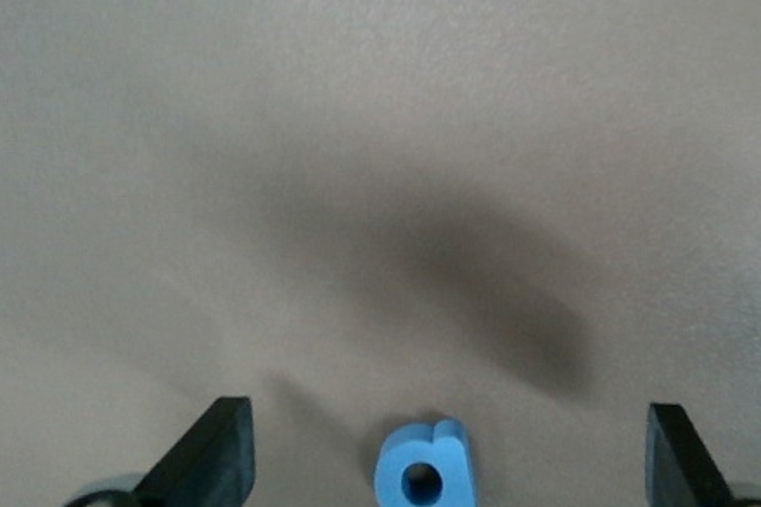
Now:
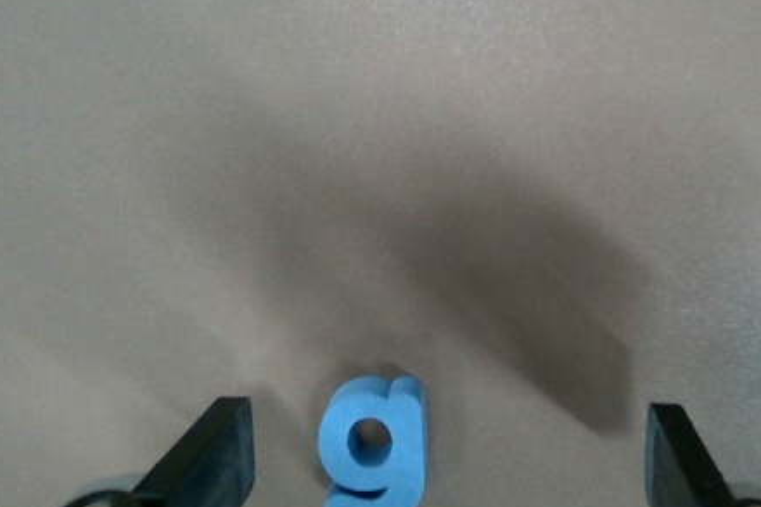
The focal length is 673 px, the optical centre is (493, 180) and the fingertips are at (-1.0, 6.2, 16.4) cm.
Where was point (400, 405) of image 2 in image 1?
[445, 447]
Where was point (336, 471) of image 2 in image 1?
out of view
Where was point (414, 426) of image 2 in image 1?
[460, 466]
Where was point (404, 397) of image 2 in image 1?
[448, 440]
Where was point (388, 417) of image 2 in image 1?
[435, 460]
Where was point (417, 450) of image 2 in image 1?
[465, 487]
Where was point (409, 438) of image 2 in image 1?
[456, 478]
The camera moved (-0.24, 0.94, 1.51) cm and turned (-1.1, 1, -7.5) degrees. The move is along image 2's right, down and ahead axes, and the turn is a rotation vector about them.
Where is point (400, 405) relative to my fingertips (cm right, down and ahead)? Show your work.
In image 1: (445, 447)
Lens distortion: small
Corrected for the turn = (445, 447) rotated by (1.1, -1, 7.5) degrees = (400, 423)
Shift in y = 423 − 405 = 18 px
Pixels from centre = 423 − 180 = 243 px
Depth = (focal length × move down − pixels from centre × move ahead) ÷ shift = (673 × 0.94 − 243 × 1.51) ÷ 18 = (632.62 − 366.93) ÷ 18 = 265.69 ÷ 18 = 14.8 cm
Right of the camera = (x − centre x) × depth ÷ focal length = (400 − 493) × 14.8 ÷ 673 = -2.0 cm
Down from the camera = (y − centre y) × depth ÷ focal length = (405 − 180) × 14.8 ÷ 673 = 4.9 cm
Offset = (right, down, depth) − fingertips = (-2.0, 4.9, 14.8) − (-1.0, 6.2, 16.4) = (-1.0, -1.3, -1.6) cm
Is that point where the fingertips would close? maybe
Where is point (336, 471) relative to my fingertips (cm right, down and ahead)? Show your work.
In image 1: out of view, so can't triangulate
Estimated depth ≈ 14.8 cm
Right of the camera = (x − centre x) × depth ÷ focal length = (336 − 493) × 14.8 ÷ 673 = -3.5 cm
Down from the camera = (y − centre y) × depth ÷ focal length = (471 − 180) × 14.8 ÷ 673 = 6.4 cm
Offset = (right, down, depth) − fingertips = (-3.5, 6.4, 14.8) − (-1.0, 6.2, 16.4) = (-2.5, 0.2, -1.6) cm
Is that point where the fingertips would close? maybe
